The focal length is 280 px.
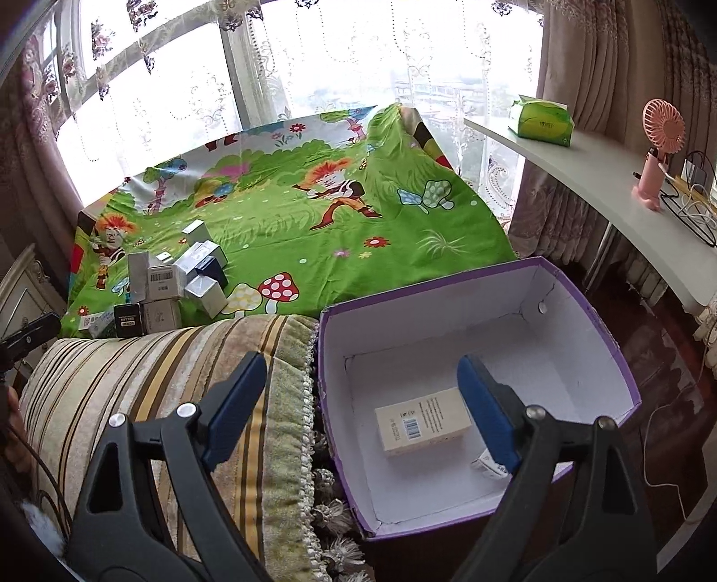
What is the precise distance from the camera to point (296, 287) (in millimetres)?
342

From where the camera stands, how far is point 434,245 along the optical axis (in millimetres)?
350

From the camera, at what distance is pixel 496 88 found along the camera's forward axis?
617 mm

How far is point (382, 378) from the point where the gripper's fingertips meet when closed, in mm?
234

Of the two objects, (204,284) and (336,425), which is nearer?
(336,425)

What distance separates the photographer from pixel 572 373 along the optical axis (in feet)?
0.893

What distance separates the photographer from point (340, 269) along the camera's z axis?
35.4 cm

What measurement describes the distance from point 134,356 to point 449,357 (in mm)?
372

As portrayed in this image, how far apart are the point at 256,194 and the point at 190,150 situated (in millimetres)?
356

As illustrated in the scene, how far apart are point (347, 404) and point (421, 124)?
471 millimetres

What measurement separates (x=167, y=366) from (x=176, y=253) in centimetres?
36.9

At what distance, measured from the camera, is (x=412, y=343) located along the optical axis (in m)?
0.373

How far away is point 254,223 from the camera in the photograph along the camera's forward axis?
476mm

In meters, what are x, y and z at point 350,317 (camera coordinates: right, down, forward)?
(-0.014, 0.045, 0.315)

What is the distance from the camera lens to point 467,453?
253 mm

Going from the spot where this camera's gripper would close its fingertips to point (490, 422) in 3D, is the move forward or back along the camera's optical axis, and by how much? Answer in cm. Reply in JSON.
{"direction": "back", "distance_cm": 5.4}

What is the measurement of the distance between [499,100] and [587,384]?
0.804m

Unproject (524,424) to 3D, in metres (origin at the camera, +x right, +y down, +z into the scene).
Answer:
(0.048, 0.043, 0.063)

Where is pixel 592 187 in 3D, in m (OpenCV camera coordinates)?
(0.342, -0.136, 0.288)

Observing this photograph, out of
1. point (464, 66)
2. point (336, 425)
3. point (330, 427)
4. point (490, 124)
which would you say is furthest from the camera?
point (464, 66)

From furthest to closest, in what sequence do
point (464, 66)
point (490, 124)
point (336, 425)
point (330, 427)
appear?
point (464, 66)
point (490, 124)
point (336, 425)
point (330, 427)

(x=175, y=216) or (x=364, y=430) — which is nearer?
(x=364, y=430)

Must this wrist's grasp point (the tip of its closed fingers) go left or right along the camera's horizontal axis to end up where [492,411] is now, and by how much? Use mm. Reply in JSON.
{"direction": "right", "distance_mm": 41}

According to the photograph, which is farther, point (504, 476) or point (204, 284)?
point (204, 284)

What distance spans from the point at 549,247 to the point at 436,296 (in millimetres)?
963

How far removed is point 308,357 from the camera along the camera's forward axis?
244 millimetres

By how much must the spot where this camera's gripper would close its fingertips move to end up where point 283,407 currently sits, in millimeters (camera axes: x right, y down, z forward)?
(-58, 57, 50)
